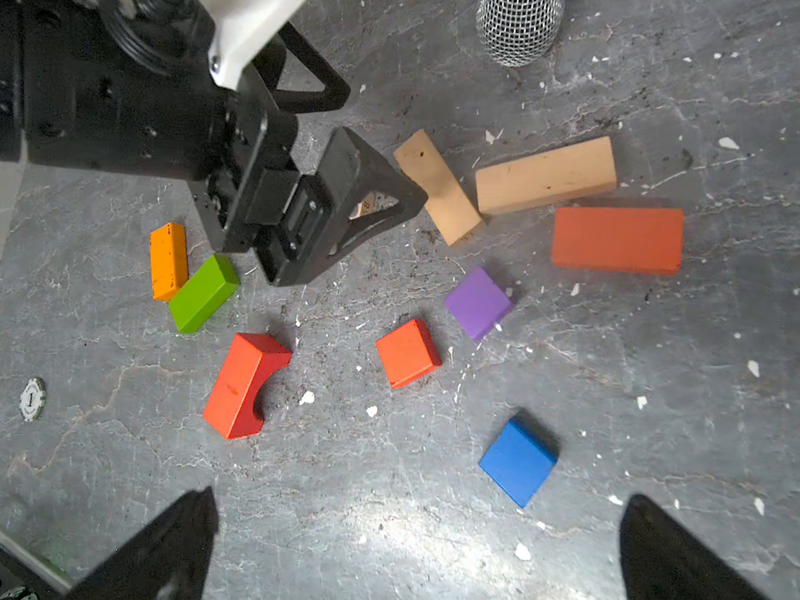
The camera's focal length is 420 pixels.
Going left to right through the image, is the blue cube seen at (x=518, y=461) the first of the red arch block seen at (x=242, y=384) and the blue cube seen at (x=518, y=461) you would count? no
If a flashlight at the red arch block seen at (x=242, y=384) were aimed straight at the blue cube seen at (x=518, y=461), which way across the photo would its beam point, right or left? right
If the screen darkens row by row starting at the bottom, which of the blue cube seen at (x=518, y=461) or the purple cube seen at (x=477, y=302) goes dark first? the blue cube
